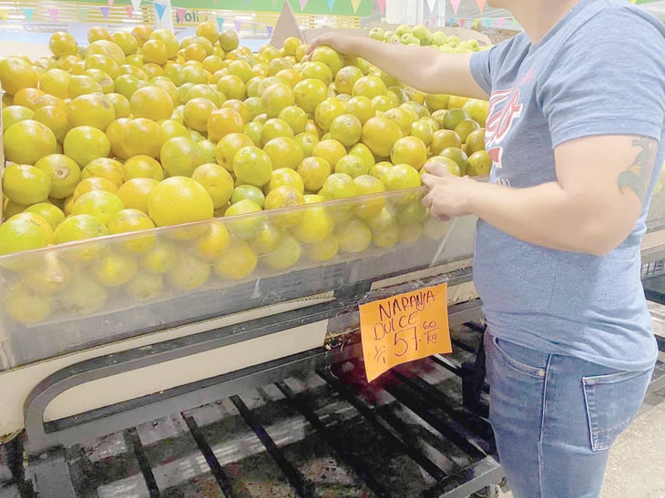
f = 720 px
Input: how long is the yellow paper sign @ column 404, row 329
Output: 6.2 inches
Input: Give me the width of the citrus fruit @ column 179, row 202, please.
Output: 3.4 inches
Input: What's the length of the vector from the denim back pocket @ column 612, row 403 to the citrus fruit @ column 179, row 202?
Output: 26.9 inches
